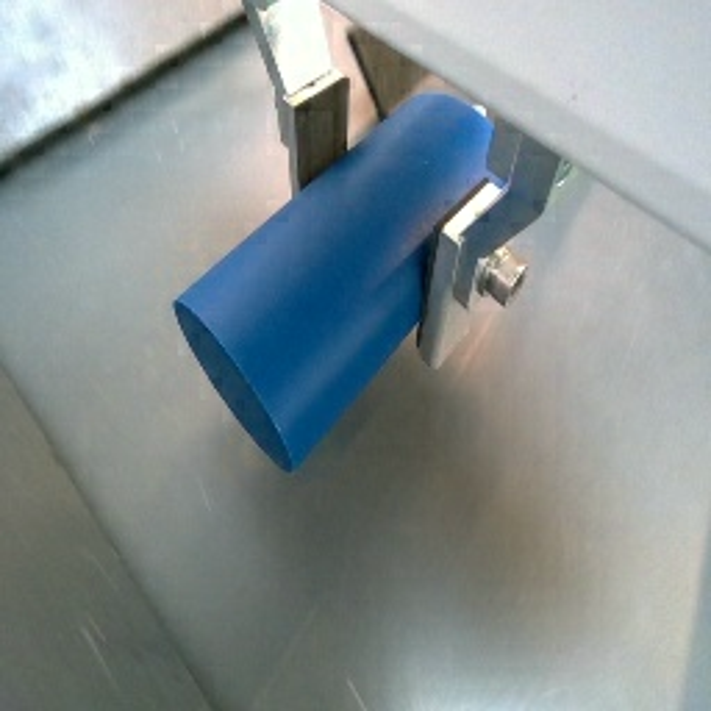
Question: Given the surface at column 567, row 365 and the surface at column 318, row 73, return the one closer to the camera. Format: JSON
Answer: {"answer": "surface at column 318, row 73"}

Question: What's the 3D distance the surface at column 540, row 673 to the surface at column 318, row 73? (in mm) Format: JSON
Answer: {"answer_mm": 154}

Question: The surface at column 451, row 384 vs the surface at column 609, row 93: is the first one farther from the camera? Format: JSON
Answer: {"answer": true}

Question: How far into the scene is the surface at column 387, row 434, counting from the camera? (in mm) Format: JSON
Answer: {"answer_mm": 159}

